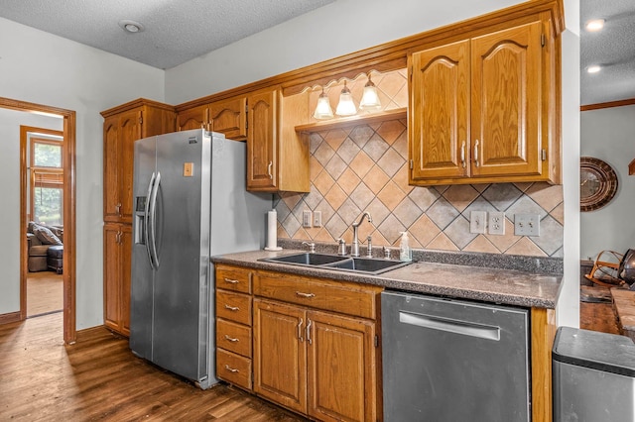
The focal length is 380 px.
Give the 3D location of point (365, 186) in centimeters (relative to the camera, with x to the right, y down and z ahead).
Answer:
(33, -17, 260)

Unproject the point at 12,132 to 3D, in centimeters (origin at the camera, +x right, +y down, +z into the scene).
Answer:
(-337, -87, 423)

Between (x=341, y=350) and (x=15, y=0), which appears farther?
(x=15, y=0)

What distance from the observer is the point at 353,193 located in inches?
105

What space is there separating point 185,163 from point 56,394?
166 centimetres

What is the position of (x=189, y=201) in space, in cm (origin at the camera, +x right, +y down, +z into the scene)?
(-85, -6, 252)

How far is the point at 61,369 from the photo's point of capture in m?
2.78

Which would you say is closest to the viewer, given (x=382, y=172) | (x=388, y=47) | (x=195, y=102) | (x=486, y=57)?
(x=486, y=57)

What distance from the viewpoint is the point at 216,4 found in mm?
2865

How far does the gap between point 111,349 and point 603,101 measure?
259 inches

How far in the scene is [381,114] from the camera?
2.34 metres

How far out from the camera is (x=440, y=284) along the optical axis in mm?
1629

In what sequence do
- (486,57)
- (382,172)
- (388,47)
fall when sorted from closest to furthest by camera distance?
(486,57)
(388,47)
(382,172)

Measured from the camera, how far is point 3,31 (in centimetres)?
309

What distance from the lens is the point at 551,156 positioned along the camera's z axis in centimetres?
170

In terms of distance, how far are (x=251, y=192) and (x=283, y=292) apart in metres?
0.98

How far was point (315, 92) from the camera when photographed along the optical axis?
9.44 ft

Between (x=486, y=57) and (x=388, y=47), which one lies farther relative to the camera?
(x=388, y=47)

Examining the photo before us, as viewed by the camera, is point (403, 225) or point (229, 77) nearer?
point (403, 225)

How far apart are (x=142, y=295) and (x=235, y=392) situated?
1.04 meters

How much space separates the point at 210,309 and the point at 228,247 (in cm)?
43

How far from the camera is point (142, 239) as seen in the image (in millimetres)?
2881

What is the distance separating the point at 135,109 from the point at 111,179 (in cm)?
71
